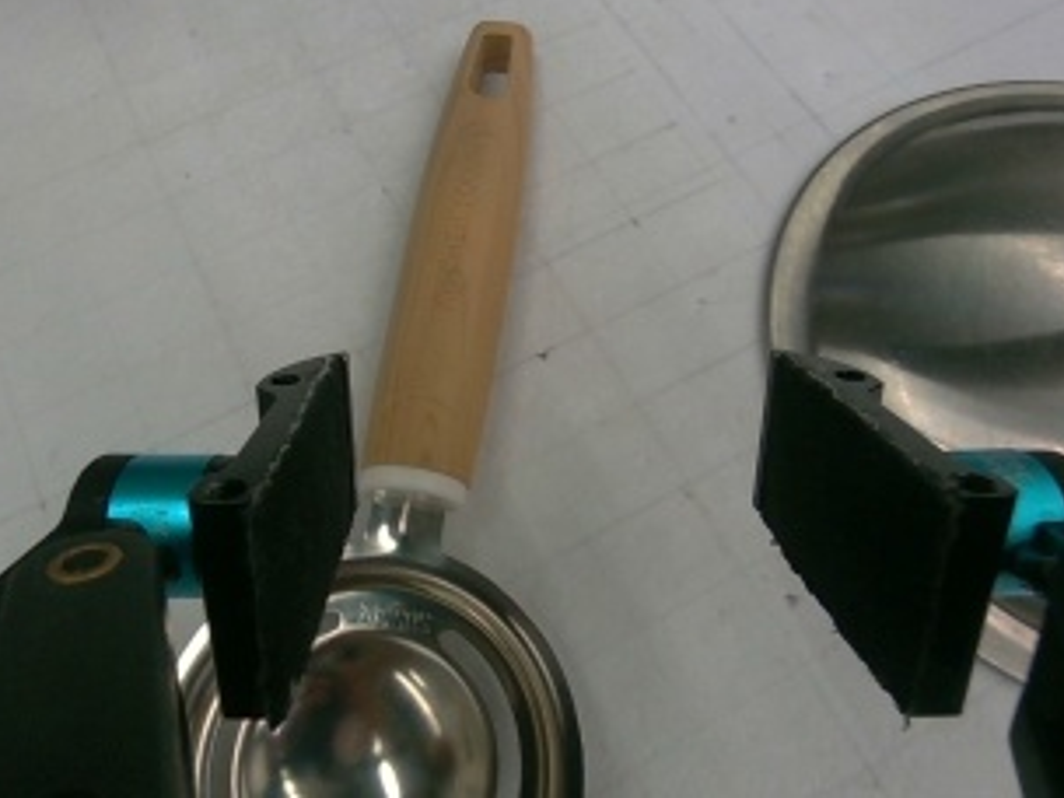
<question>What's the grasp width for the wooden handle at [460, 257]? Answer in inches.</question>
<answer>approx. 0.8 inches</answer>
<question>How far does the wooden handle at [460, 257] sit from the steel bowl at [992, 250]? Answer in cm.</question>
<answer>approx. 11.7 centimeters</answer>
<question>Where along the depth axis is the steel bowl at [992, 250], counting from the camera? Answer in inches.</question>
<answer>approx. 6.5 inches</answer>
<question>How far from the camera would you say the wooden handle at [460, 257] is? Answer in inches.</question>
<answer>approx. 6.2 inches</answer>
